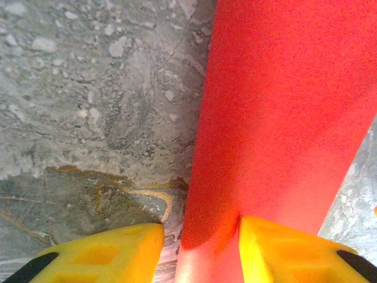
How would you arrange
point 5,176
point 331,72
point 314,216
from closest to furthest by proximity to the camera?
point 5,176
point 331,72
point 314,216

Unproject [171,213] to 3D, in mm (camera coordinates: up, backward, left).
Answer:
(-27, -87, 8)

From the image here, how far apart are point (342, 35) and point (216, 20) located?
0.047m

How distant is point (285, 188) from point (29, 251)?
98 millimetres

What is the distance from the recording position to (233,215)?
0.093 meters

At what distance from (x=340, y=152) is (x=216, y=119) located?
0.069 m

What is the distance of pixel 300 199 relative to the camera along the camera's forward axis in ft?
0.357

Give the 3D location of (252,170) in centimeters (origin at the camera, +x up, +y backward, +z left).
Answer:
(-1.1, -8.7, -2.3)

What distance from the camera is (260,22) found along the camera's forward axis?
2.52 inches

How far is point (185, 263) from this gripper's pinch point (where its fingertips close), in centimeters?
2.1

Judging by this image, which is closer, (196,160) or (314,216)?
(196,160)

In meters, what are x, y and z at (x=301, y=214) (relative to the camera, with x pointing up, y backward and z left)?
(-0.036, -0.115, -0.055)

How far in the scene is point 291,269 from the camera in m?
0.056

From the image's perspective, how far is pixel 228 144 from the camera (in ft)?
0.258

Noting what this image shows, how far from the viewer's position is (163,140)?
0.237 ft

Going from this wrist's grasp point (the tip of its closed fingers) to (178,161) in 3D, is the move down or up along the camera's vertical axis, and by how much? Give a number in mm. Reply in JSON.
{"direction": "up", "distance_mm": 28}

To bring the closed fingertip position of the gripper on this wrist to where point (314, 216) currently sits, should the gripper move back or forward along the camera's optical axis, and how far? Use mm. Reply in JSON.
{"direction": "forward", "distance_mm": 28}

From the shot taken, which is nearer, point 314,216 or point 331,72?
point 331,72

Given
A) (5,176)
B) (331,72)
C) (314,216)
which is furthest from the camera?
(314,216)

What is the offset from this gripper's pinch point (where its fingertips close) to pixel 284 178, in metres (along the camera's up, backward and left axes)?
(0.020, -0.004, -0.038)

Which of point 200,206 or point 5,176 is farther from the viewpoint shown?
point 200,206

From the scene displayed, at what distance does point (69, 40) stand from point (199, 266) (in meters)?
0.099

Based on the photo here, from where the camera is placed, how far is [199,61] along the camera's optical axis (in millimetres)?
65

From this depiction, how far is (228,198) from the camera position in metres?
0.089

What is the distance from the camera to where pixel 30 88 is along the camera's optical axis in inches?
2.11

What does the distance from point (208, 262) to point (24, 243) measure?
71mm

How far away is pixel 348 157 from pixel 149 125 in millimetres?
97
